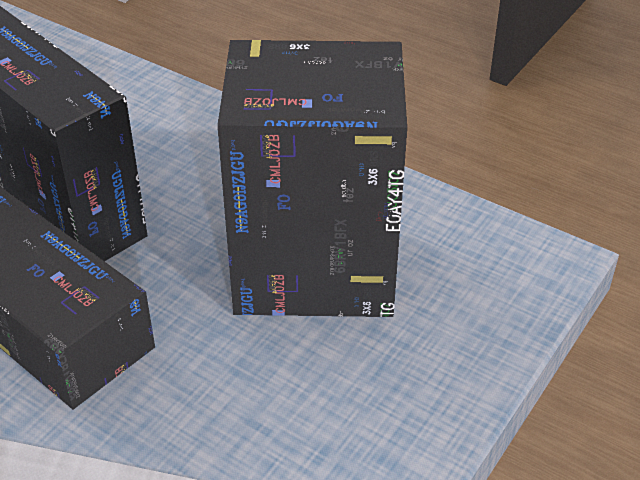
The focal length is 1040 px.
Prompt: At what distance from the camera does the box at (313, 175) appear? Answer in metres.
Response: 0.428

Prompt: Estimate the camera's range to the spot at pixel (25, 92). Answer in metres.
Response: 0.468

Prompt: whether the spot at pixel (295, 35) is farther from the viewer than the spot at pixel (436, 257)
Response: yes

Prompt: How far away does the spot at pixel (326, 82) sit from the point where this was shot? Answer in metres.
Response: 0.431

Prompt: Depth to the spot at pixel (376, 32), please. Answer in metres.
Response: 1.994

